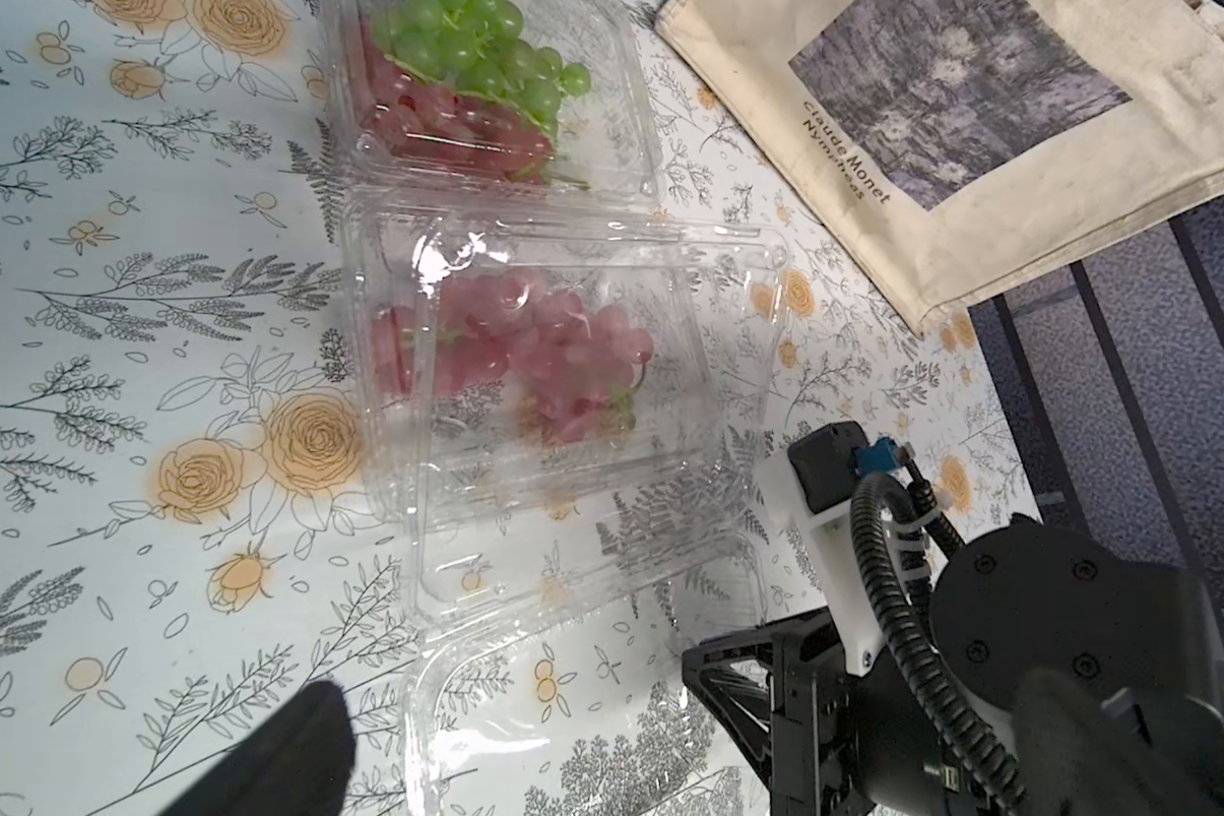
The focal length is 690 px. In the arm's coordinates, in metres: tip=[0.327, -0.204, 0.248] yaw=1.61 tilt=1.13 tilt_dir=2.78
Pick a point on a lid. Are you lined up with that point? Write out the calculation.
Lid: at (586, 797)
Spot straight below the gripper: (284, 724)
Error right in the picture ≈ 0.133 m
Error up in the picture ≈ -0.026 m
Picture right, in the arm's axes = (cos(yaw), sin(yaw)) = (cos(1.61), sin(1.61)) = (-0.039, 0.999)
Picture up, in the arm's axes = (-sin(yaw), cos(yaw)) = (-0.999, -0.039)
Move = error right × picture right + error up × picture up = 0.133 × (-0.039, 0.999) + (-0.026) × (-0.999, -0.039) = (0.021, 0.134) m
Goal = tip + move = (0.327, -0.204) + (0.021, 0.134) = (0.348, -0.070) m
Distance to move = √(0.021² + 0.134²) = 0.136 m
Lined up (within 0.02 m)? 0.136 ≥ 0.02, so no
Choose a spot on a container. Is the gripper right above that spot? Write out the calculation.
Container: at (431, 124)
Spot straight below the gripper: (284, 724)
Error right in the picture ≈ -0.007 m, ignoring height (the point only appears right of the landing spot because of the viewpoint)
Error up in the picture ≈ 0.225 m
Picture right, in the arm's axes = (cos(yaw), sin(yaw)) = (cos(1.61), sin(1.61)) = (-0.039, 0.999)
Picture up, in the arm's axes = (-sin(yaw), cos(yaw)) = (-0.999, -0.039)
Move = error right × picture right + error up × picture up = -0.007 × (-0.039, 0.999) + 0.225 × (-0.999, -0.039) = (-0.225, -0.016) m
Goal = tip + move = (0.327, -0.204) + (-0.225, -0.016) = (0.102, -0.220) m
Distance to move = √((-0.225)² + (-0.016)²) = 0.226 m
Lined up (within 0.02 m)? 0.226 ≥ 0.02, so no
